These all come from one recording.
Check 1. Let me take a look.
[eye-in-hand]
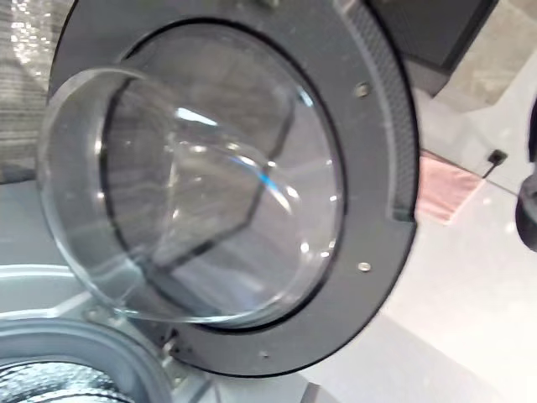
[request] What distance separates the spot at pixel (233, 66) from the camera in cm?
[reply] 14.5 centimetres or so.
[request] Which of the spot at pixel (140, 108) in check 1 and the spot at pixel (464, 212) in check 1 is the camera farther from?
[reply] The spot at pixel (464, 212) in check 1 is the farther one.
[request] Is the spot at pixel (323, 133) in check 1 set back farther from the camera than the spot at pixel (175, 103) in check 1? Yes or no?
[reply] No
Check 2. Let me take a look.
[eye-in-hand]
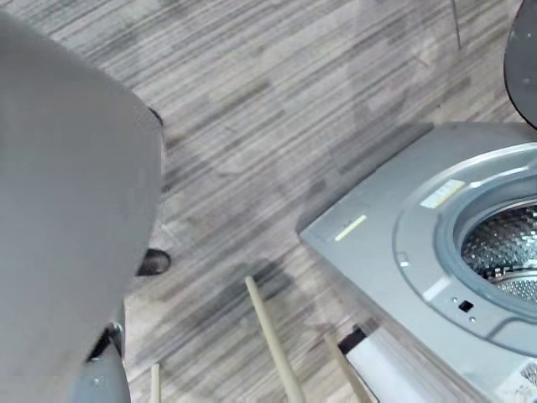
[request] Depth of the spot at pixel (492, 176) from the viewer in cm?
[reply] Around 57.8 centimetres.
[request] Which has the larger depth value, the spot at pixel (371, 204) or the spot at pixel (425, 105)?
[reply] I think the spot at pixel (425, 105).
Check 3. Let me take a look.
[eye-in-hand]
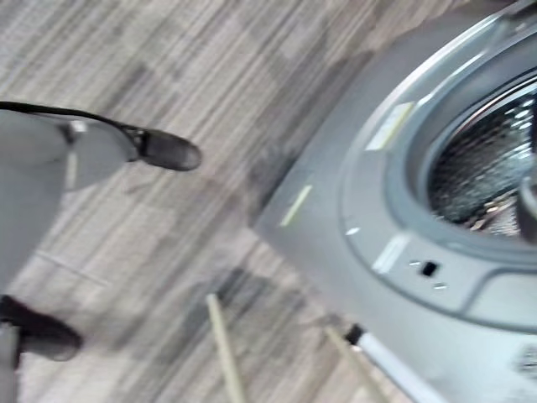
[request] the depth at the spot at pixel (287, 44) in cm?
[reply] I'd say 67.1 centimetres.
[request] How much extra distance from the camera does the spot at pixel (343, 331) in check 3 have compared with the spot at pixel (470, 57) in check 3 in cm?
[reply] 34.7 centimetres farther.
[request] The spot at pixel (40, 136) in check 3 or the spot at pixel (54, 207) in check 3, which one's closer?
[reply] The spot at pixel (54, 207) in check 3 is nearer the lens.
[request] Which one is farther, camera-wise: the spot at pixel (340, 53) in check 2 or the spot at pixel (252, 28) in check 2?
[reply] The spot at pixel (340, 53) in check 2 is farther.
